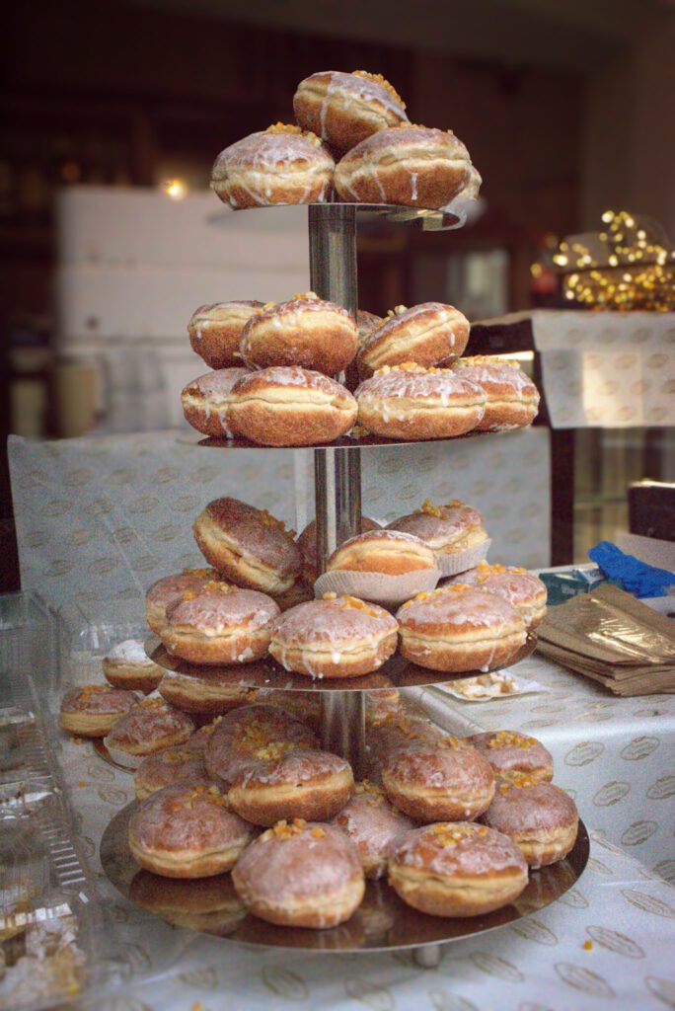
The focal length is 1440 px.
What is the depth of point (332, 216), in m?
1.046
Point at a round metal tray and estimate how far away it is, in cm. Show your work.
Position in the image: (354, 934)
Edge pixels: (112, 882), (557, 897)
Size in pixels = sqrt((557 - 112)^2 + (897 - 882)^2) = 445 px
Real size ≈ 29.6 cm
Depth = focal length * real size / size in pixels = 1440 * 29.6 / 445 = 95.8 cm
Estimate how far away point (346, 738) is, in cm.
109.5
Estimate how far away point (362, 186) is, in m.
1.014
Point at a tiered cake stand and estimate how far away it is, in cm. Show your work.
Position in the image: (349, 692)
Edge pixels: (337, 207), (362, 948)
Size in pixels = sqrt((362 - 337)^2 + (948 - 207)^2) = 741 px
Real size ≈ 54.1 cm
Depth = focal length * real size / size in pixels = 1440 * 54.1 / 741 = 105.1 cm
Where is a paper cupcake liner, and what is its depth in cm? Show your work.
Position in the image: (378, 585)
Edge pixels: (314, 585), (436, 583)
Size in pixels = sqrt((436 - 314)^2 + (585 - 583)^2) = 122 px
Real size ≈ 8.8 cm
Depth = focal length * real size / size in pixels = 1440 * 8.8 / 122 = 103.9 cm
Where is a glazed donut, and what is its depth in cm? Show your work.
Position in the image: (406, 168)
Edge pixels: (335, 174), (470, 163)
Size in pixels = sqrt((470 - 335)^2 + (174 - 163)^2) = 135 px
Real size ≈ 9.6 cm
Depth = focal length * real size / size in pixels = 1440 * 9.6 / 135 = 102.4 cm
